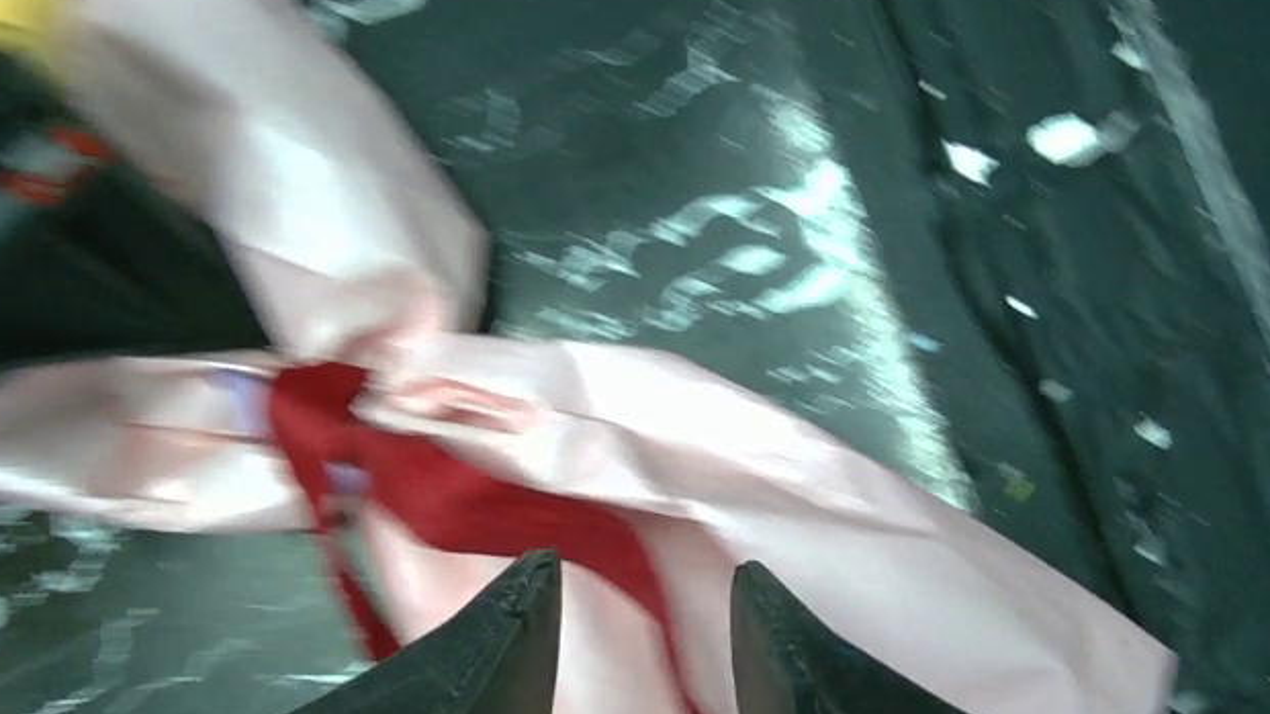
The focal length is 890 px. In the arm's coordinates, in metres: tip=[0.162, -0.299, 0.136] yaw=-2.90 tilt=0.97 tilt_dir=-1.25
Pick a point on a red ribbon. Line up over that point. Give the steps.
Red ribbon: at (481, 516)
Where the gripper would land: (680, 564)
Offset right in the image ≈ -0.053 m
Offset up in the image ≈ 0.012 m
Image right, in the arm's axes = (cos(yaw), sin(yaw)) = (cos(-2.90), sin(-2.90)) = (-0.971, -0.239)
Image up, in the arm's axes = (-sin(yaw), cos(yaw)) = (0.239, -0.971)
Move = offset right × image right + offset up × image up = -0.053 × (-0.971, -0.239) + 0.012 × (0.239, -0.971) = (0.054, 0.001) m
Goal = tip + move = (0.162, -0.299) + (0.054, 0.001) = (0.216, -0.298) m
Length of the move = √(0.054² + 0.001²) = 0.054 m
Lined up before moving (within 0.02 m)? 0.054 ≥ 0.02, so no
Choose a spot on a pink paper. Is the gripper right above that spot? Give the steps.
Pink paper: at (125, 438)
Where the gripper would land: (680, 564)
Offset right in the image ≈ -0.160 m
Offset up in the image ≈ 0.034 m
Image right, in the arm's axes = (cos(yaw), sin(yaw)) = (cos(-2.90), sin(-2.90)) = (-0.971, -0.239)
Image up, in the arm's axes = (-sin(yaw), cos(yaw)) = (0.239, -0.971)
Move = offset right × image right + offset up × image up = -0.160 × (-0.971, -0.239) + 0.034 × (0.239, -0.971) = (0.163, 0.005) m
Goal = tip + move = (0.162, -0.299) + (0.163, 0.005) = (0.325, -0.294) m
Length of the move = √(0.163² + 0.005²) = 0.163 m
Lined up (within 0.02 m)? 0.163 ≥ 0.02, so no
